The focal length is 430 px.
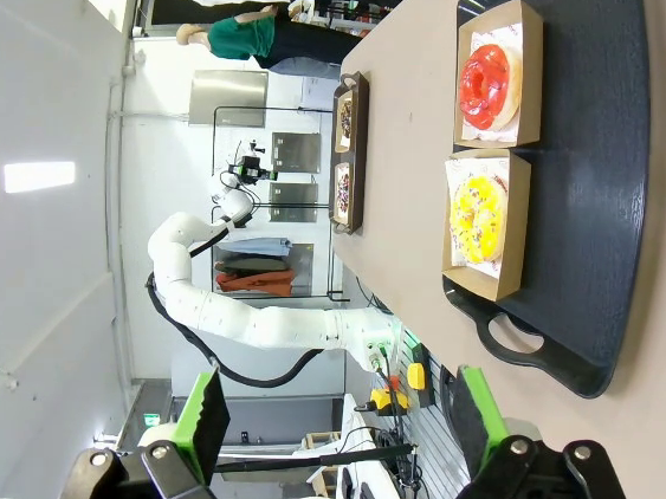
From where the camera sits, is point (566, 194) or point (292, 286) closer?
point (566, 194)

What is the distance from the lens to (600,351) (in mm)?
287

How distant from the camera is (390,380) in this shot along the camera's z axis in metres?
1.094

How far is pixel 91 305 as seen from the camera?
10.772 feet

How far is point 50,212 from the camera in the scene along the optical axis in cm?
251.2

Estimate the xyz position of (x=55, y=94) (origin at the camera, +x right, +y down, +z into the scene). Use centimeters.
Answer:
(-191.2, -108.6, 239.1)

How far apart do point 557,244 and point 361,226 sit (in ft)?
2.202

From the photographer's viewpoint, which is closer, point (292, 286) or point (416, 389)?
point (416, 389)

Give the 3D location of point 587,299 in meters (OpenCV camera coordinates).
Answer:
(0.208, 0.040, 0.307)

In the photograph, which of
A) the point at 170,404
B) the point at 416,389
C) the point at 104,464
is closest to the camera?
the point at 104,464

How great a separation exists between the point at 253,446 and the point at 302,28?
4426 mm

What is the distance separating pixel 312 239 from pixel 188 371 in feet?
6.654

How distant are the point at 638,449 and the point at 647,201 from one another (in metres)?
0.183

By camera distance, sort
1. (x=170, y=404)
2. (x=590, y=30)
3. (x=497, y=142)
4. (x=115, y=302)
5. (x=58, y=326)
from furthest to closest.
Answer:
1. (x=170, y=404)
2. (x=115, y=302)
3. (x=58, y=326)
4. (x=497, y=142)
5. (x=590, y=30)

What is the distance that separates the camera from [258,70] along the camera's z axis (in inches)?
161.44

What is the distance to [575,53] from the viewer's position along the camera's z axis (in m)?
0.305

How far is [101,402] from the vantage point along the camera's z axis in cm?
335.4

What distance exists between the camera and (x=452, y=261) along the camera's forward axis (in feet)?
1.653

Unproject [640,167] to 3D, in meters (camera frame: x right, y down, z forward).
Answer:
(0.221, -0.060, 0.249)

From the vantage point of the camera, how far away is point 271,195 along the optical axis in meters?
4.380

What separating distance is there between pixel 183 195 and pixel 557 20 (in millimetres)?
4233

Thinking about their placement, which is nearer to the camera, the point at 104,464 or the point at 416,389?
the point at 104,464

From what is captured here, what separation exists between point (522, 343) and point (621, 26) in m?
0.301
